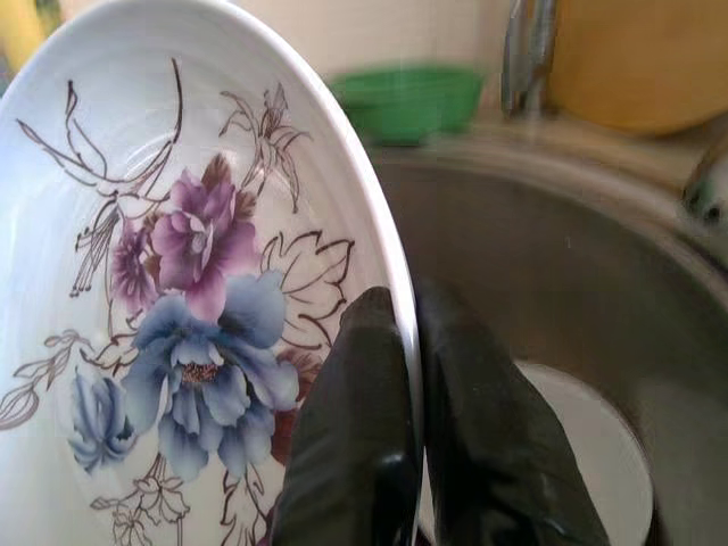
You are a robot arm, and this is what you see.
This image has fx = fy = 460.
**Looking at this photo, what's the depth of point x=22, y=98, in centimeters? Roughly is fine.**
14 cm

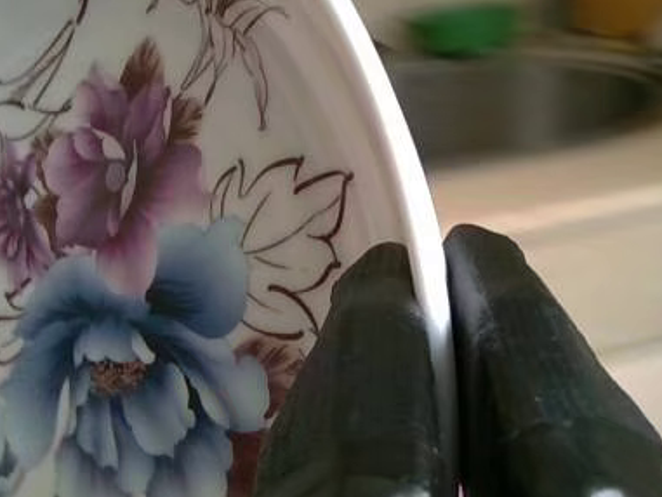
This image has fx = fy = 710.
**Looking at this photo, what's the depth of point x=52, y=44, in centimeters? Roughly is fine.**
14 cm

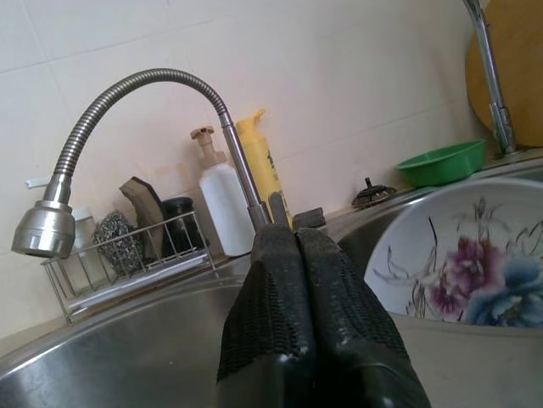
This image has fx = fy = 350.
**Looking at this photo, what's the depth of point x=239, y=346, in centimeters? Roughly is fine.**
6 cm

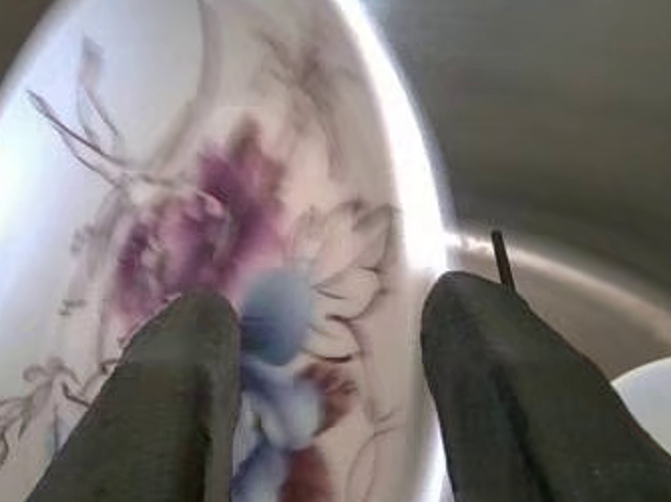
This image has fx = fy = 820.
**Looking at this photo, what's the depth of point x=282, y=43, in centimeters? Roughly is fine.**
16 cm

